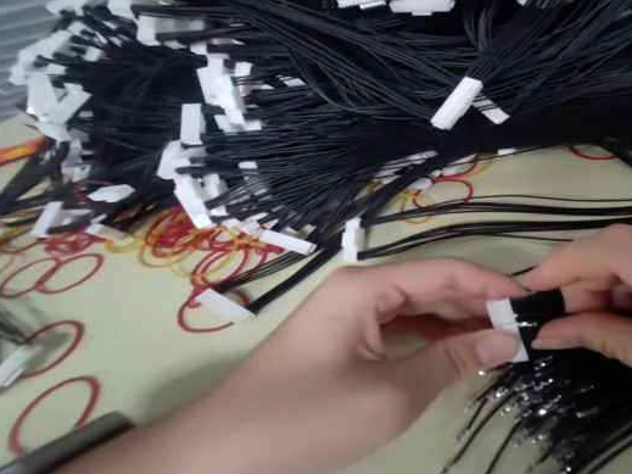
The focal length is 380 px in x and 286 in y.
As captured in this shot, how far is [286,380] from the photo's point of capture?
0.127 metres

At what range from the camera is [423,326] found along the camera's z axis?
0.165 metres

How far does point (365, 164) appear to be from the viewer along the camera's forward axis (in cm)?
21.5

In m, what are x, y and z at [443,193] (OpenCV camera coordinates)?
(0.075, -0.034, 0.224)

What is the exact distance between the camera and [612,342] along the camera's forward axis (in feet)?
0.327

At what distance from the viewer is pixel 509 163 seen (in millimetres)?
217

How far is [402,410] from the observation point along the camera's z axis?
114mm

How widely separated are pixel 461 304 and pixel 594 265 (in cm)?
7.5

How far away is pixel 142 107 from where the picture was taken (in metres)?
0.321

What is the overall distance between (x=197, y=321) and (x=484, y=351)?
6.22 inches

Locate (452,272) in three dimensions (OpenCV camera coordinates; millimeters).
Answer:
(47, 18, 133)

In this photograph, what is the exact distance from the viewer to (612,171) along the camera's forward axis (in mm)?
174

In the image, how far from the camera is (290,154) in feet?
0.701

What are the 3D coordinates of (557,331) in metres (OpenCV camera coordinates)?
(0.076, 0.042, 0.114)
